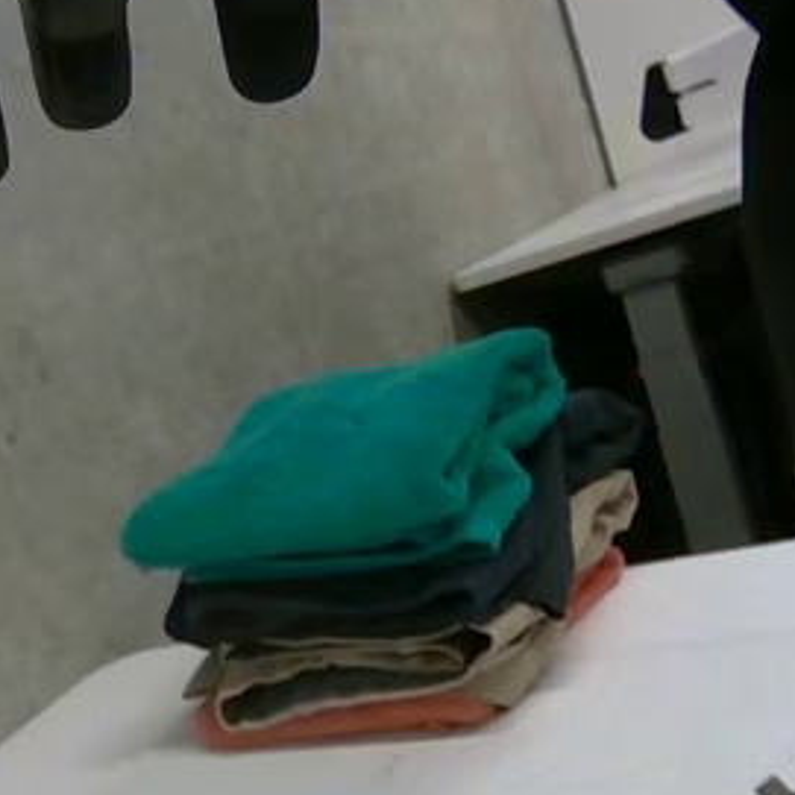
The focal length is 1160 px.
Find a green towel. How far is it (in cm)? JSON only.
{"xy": [379, 467], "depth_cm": 57.0}
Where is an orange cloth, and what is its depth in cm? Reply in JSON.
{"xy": [438, 711], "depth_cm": 61.0}
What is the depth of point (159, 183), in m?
1.183
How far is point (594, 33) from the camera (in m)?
2.335
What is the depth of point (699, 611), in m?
0.651
